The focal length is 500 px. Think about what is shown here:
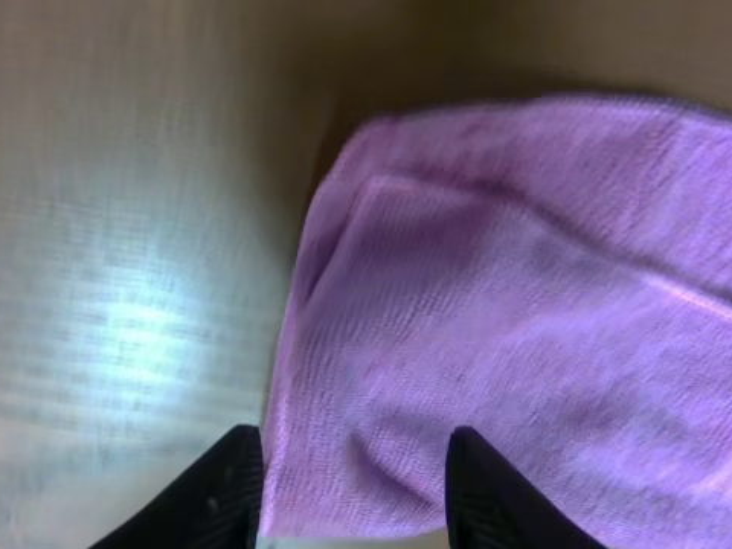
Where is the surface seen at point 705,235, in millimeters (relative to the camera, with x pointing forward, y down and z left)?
(173, -13, -117)

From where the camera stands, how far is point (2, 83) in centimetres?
12.5

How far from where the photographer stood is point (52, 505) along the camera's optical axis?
16.4cm

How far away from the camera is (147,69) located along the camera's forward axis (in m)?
0.130

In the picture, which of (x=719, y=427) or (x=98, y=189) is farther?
(x=719, y=427)

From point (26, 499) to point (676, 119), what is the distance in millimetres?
246

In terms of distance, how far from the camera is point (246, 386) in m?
0.163

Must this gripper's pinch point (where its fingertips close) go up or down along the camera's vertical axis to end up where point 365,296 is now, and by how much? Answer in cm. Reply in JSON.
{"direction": "up", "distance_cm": 2.7}

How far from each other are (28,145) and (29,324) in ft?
0.173

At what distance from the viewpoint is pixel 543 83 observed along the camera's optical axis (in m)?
0.150

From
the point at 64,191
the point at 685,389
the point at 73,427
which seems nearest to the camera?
the point at 64,191

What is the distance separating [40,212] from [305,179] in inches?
2.98

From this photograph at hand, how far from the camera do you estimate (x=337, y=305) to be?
0.476 ft

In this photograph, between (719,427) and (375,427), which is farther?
(719,427)

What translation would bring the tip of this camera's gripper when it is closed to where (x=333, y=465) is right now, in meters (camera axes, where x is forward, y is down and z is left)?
(0.053, 0.023, 0.006)

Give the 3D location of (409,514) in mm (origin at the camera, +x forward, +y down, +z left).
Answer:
(156, 76, -14)

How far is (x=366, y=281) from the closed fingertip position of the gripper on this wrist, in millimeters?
60

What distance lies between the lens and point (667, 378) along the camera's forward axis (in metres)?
0.183

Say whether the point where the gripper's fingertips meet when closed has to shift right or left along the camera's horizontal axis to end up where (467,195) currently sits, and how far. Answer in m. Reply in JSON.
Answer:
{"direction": "right", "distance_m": 0.035}

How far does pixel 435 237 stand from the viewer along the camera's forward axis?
149 mm

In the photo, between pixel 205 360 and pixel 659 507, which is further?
pixel 659 507

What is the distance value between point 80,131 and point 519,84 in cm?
12.6

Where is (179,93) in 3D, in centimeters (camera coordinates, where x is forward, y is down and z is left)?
(13.4, -5.0, 5.1)

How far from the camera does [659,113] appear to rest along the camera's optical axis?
0.511ft

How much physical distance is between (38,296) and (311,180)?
3.47 inches

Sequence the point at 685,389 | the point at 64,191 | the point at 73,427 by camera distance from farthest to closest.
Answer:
the point at 685,389 → the point at 73,427 → the point at 64,191

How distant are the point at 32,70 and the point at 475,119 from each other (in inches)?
4.81
